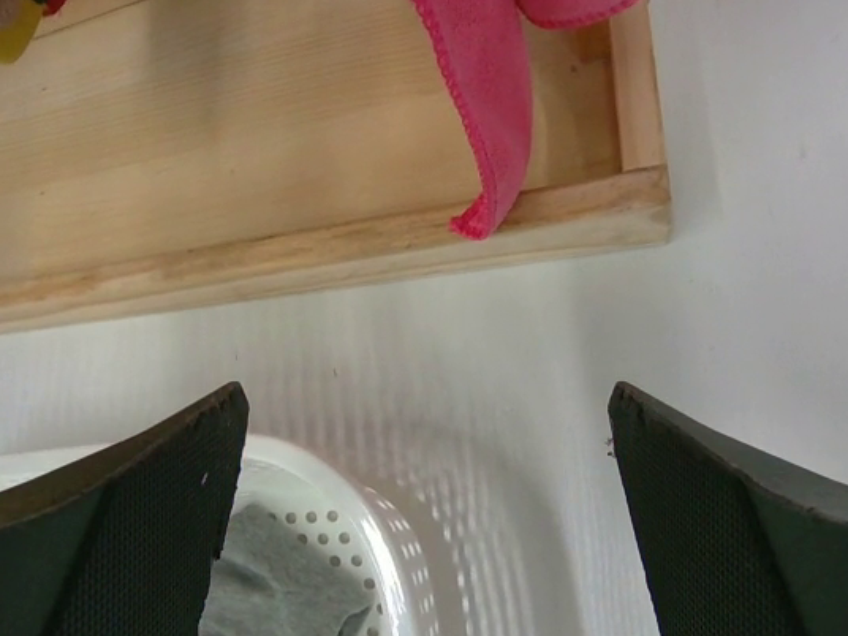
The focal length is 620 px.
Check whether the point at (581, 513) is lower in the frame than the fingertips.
Yes
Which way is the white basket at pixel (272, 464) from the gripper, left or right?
Left
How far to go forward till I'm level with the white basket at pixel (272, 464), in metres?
0.024 m
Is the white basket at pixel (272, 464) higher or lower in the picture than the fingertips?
Lower
